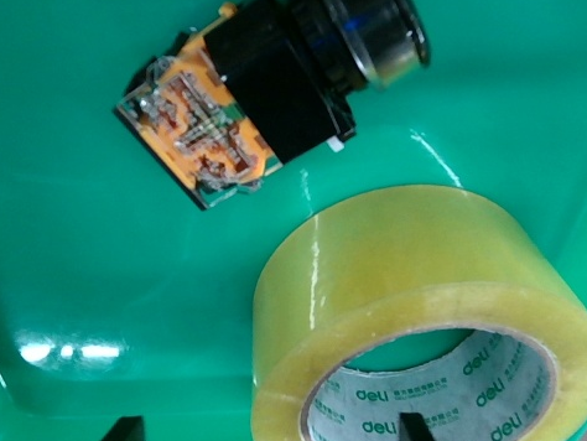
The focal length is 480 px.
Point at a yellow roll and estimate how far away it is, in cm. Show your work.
Location: (394, 263)
Opposite edges: (253, 377), (579, 301)
Apparent size = √((579 - 253)² + (377 - 301)²) = 335 px
Physical size ≈ 9.4 cm
Distance from the camera = focal length · physical size / apparent size = 480 · 9.4 / 335 = 13.5 cm
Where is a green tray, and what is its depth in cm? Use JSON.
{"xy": [74, 297], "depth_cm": 16.7}
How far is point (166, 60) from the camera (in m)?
0.100
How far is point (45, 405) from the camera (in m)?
0.199
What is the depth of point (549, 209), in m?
0.162
